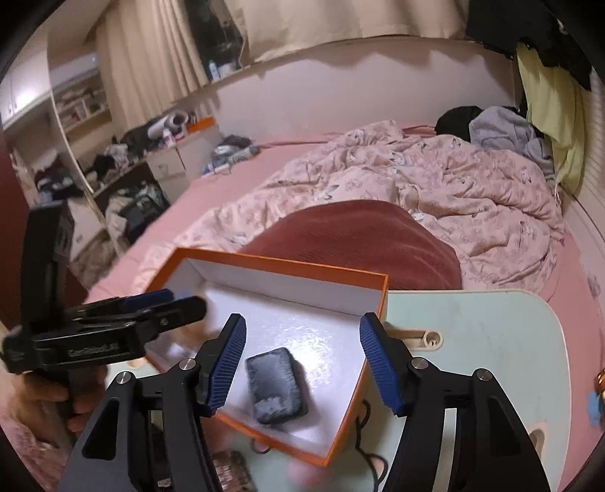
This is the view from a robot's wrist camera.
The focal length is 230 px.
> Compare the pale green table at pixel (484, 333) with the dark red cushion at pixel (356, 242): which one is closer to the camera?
Pretty sure it's the pale green table.
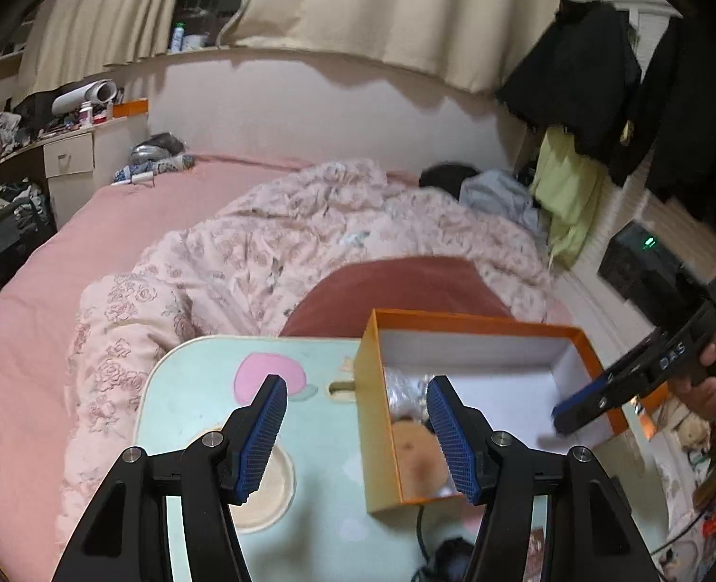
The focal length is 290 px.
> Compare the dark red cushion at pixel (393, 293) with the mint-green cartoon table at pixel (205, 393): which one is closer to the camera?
Pretty sure it's the mint-green cartoon table.
